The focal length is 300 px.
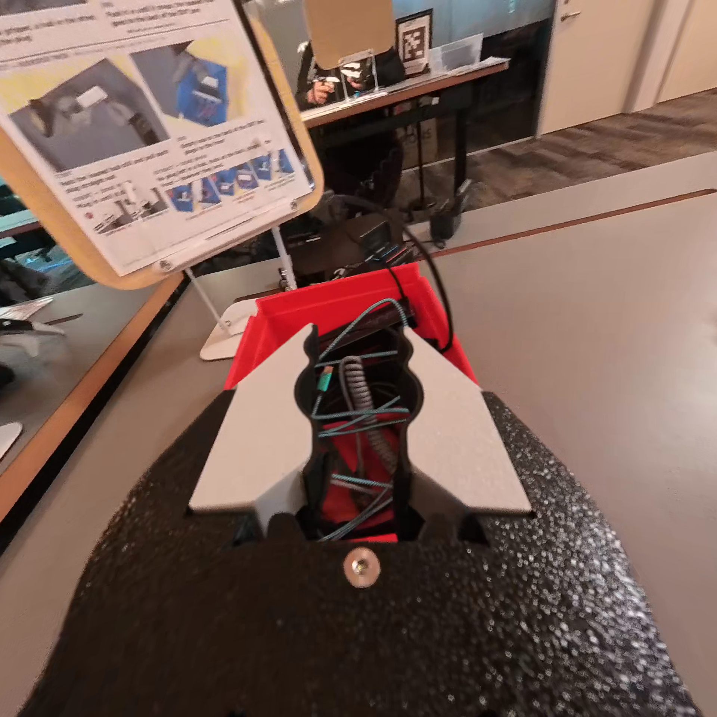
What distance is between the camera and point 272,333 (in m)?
0.417

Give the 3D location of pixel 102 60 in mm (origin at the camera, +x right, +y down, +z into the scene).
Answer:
(-267, -311, 314)

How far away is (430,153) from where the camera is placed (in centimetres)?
352.9

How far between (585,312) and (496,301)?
0.109 m

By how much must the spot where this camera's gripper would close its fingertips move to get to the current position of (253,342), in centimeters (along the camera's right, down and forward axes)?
(-12.3, -0.4, 19.9)

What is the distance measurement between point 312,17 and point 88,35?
4.475 ft

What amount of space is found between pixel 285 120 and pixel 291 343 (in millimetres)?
447

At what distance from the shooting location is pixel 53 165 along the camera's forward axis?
31.2 centimetres

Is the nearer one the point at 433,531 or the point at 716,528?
the point at 433,531

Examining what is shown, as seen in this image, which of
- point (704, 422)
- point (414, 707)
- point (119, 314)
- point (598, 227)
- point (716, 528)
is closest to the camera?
point (414, 707)

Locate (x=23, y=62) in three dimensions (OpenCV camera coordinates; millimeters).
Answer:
(-320, -282, 287)

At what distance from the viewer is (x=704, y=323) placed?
340 mm

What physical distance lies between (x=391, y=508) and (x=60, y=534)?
0.362 metres

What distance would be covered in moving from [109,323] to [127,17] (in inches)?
17.37

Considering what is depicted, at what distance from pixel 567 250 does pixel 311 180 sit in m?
0.429

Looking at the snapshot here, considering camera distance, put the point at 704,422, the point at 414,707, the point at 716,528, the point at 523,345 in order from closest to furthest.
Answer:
the point at 414,707 → the point at 716,528 → the point at 704,422 → the point at 523,345

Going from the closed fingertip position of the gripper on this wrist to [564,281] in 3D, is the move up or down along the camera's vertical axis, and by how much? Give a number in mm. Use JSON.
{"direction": "up", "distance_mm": 98}

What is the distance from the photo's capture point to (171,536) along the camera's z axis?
2.25 inches

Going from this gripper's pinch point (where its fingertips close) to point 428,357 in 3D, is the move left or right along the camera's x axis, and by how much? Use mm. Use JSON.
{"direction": "right", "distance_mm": 25}

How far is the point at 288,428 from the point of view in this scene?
0.080 m

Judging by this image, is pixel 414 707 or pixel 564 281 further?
pixel 564 281

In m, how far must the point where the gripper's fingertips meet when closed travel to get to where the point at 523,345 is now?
0.304

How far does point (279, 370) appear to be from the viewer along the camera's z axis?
0.334ft

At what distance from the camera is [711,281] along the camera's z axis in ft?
1.256

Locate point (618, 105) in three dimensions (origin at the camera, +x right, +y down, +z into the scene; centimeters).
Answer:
(284.8, -276.6, 328.9)

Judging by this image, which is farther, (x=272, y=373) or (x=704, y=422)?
(x=704, y=422)

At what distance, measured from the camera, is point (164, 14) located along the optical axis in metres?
0.330
